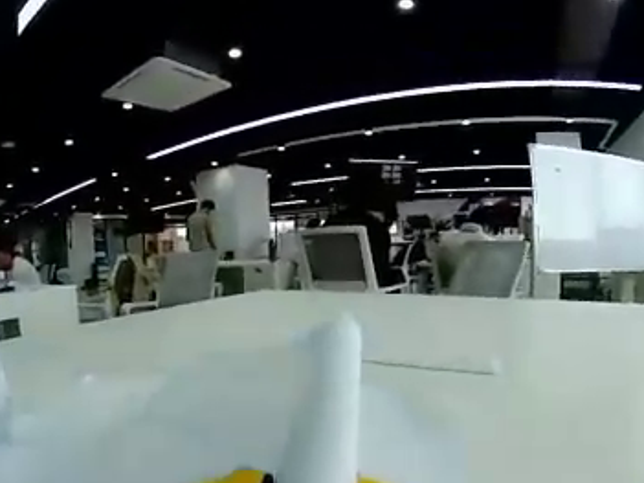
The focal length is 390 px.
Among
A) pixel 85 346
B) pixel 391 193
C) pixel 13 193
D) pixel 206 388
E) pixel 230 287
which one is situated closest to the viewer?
pixel 206 388

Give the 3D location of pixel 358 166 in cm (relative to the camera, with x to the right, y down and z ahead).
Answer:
(30.9, -63.1, 318.4)

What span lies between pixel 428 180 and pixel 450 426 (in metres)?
5.70

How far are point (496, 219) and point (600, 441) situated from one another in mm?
5727

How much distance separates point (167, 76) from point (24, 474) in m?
3.54

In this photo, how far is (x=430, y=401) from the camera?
307 millimetres

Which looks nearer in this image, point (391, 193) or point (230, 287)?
point (391, 193)

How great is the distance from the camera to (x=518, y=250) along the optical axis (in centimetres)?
101.4

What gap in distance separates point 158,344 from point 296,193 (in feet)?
17.29

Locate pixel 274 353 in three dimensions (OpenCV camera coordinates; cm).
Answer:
(-6.0, 14.1, 47.1)

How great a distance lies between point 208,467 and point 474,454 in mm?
167

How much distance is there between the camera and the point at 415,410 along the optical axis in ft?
0.94

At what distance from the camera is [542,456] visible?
0.633 feet

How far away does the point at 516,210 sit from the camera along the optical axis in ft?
17.40

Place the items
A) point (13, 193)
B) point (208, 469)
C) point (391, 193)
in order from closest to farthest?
1. point (208, 469)
2. point (391, 193)
3. point (13, 193)

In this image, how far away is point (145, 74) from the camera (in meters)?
2.93

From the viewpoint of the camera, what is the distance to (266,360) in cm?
44.1

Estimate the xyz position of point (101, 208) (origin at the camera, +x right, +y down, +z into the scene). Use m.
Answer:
(-3.096, -0.564, 4.862)

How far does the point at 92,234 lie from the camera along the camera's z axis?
471.1 centimetres

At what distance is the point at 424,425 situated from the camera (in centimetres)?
25.9

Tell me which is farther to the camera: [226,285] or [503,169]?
[503,169]

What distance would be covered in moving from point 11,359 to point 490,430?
0.60 meters

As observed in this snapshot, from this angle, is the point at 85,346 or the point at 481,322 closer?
the point at 85,346
